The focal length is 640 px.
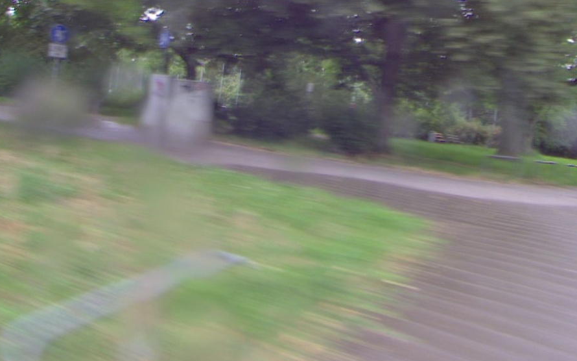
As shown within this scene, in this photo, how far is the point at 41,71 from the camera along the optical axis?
2301cm

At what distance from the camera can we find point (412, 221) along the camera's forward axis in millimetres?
7181

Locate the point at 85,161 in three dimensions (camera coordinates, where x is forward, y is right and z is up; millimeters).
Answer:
(9006, -2898, 252)

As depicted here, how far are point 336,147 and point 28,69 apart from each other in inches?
543

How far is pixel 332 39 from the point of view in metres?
13.6

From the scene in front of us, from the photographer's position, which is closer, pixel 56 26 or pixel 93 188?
pixel 93 188

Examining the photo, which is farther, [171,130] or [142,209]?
[171,130]

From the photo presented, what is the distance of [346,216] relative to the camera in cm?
727

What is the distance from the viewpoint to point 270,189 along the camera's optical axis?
8606mm

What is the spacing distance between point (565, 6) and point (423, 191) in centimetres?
444

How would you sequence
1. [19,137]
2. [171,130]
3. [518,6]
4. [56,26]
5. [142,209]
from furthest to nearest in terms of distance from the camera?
1. [56,26]
2. [171,130]
3. [518,6]
4. [19,137]
5. [142,209]

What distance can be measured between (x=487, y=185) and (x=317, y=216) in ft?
24.2

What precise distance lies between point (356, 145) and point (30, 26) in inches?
751

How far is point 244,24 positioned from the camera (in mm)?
16975

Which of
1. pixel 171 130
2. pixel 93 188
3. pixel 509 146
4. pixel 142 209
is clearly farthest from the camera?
pixel 509 146

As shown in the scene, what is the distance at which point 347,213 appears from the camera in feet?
24.5

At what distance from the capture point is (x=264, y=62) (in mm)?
20657

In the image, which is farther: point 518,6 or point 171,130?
point 171,130

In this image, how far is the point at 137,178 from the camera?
27.2ft

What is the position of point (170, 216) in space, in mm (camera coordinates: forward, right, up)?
(6593, -1225, -357)

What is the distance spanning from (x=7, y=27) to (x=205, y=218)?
24775 millimetres

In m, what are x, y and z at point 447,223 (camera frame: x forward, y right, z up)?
(7.98, 1.93, -0.49)

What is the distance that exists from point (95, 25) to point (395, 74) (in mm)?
12866
